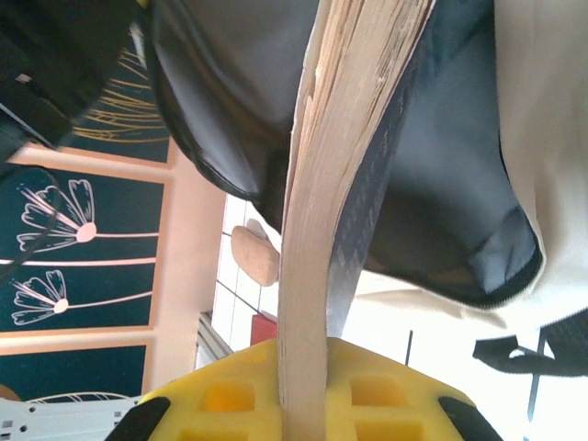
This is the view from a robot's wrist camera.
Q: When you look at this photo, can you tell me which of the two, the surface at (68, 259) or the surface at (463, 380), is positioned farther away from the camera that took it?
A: the surface at (68, 259)
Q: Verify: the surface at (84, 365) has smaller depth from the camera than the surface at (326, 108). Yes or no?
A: no
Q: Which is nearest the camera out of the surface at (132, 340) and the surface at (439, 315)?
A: the surface at (439, 315)
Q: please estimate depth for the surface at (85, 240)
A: 69.8 cm
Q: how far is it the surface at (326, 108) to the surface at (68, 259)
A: 76.6 cm
